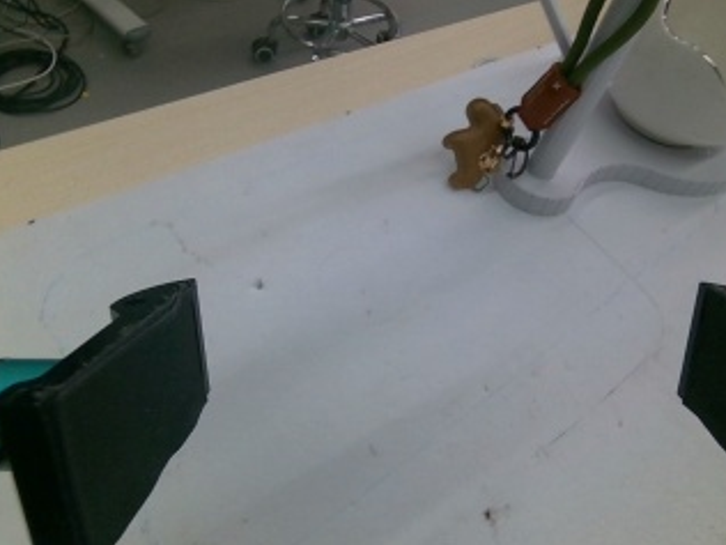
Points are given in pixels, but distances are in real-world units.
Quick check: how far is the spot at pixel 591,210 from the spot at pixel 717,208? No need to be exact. They're about 10 cm apart.
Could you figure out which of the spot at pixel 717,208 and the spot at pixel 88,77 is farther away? Looks like the spot at pixel 88,77.
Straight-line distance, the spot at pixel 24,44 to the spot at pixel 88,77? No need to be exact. Somewhere around 16 cm.
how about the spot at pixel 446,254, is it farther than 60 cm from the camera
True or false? false
